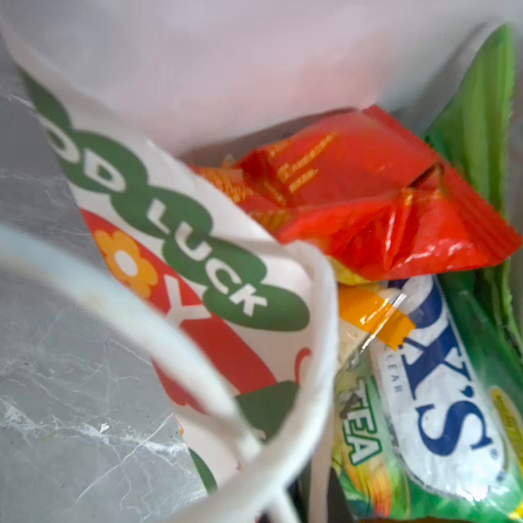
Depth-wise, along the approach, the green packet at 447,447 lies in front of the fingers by 14 mm.
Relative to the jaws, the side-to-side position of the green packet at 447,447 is 45 mm right.
